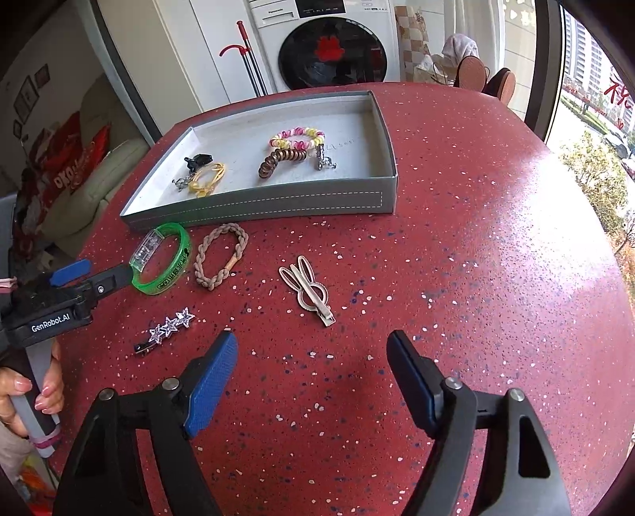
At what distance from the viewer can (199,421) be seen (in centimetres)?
6.2

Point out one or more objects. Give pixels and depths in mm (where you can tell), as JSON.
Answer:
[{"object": "green bangle", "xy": [174, 270]}, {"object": "star clip", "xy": [171, 327], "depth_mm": 157}, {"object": "red speckled round table", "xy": [476, 258], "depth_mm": 146}, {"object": "pink-yellow coil tie", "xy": [298, 137]}, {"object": "silver rabbit clip", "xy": [310, 289], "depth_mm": 157}, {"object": "grey tray", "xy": [277, 204], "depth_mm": 185}]

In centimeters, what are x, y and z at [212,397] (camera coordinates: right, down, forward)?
(-3.6, 4.7, 7.7)

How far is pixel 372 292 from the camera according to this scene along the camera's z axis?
151 mm

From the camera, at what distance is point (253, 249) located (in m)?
0.188

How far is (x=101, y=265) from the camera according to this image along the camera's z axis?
0.787 ft

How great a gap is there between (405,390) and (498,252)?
13.5cm

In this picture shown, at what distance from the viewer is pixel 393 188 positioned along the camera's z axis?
15.7cm

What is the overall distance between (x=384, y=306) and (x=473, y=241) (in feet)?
0.294

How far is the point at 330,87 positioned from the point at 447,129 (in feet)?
0.869

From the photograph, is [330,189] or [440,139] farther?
[440,139]

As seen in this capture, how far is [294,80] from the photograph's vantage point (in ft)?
2.951

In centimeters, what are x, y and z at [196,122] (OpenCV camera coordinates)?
(-25.6, -33.3, 42.8)

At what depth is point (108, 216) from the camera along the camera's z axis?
1.012ft

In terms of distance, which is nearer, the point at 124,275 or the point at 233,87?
the point at 124,275

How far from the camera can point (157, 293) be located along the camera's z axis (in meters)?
0.186

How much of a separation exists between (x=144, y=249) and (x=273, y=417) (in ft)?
0.657

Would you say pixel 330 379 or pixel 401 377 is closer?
pixel 401 377
